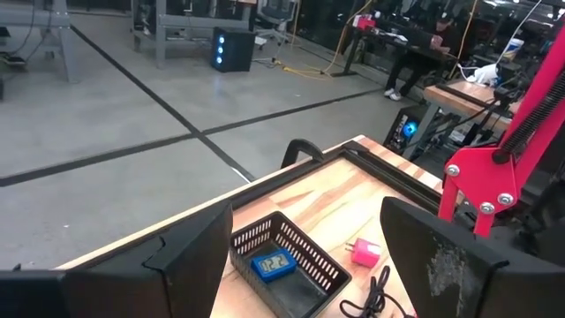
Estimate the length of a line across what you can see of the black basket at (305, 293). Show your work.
True size ≈ 11.2 cm
Edge pixels: (257, 292), (310, 238)
Size in the image = √((310 − 257)² + (292 − 238)²) = 76 px
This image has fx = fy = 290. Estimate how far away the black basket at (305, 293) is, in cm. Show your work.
Depth = focal length × true size / size in the image = 290 × 11.2 / 76 = 42.7 cm
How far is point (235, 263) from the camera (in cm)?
41.5
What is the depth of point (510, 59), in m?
2.550
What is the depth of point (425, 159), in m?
2.568
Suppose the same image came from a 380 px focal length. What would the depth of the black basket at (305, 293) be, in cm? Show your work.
Depth = focal length × true size / size in the image = 380 × 11.2 / 76 = 56.0 cm
